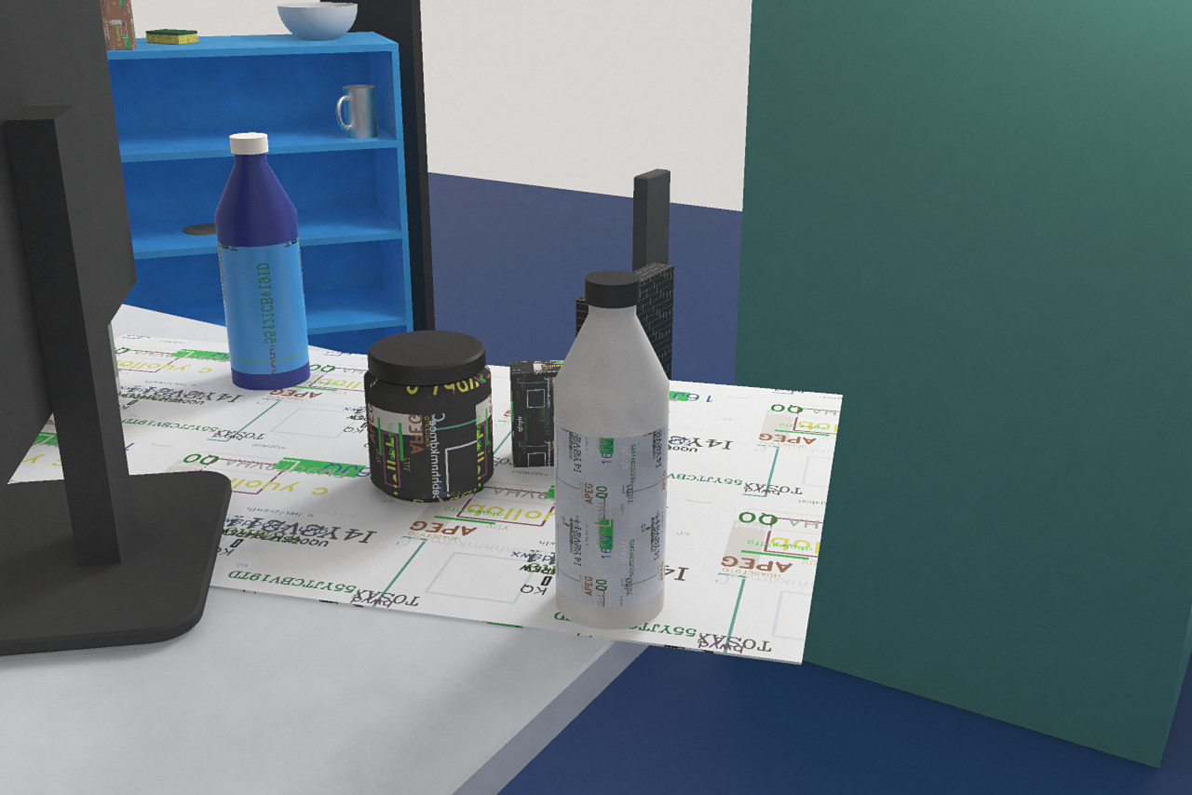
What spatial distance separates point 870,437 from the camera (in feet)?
6.68

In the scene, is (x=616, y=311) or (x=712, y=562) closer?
(x=616, y=311)

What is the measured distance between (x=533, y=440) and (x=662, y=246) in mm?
2006

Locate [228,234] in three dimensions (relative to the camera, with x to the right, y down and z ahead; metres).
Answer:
(-0.304, -0.135, 1.033)

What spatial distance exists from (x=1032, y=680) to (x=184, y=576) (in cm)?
162.3

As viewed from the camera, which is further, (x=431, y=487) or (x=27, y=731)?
(x=431, y=487)

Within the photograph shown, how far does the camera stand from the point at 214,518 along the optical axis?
0.83 metres

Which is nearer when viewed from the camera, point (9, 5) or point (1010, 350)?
point (9, 5)

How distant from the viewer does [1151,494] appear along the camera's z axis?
183.1cm

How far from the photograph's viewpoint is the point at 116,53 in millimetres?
2407

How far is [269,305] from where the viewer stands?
3.456ft

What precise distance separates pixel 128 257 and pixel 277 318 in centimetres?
13.5

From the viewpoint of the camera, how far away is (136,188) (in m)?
2.78

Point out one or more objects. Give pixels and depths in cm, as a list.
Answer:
- bottle (261, 273): 104.2 cm

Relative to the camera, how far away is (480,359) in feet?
2.83

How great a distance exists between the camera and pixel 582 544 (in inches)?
27.68

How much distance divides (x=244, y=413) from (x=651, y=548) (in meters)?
0.46

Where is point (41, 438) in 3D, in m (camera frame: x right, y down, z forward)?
(-0.434, 0.032, 0.978)
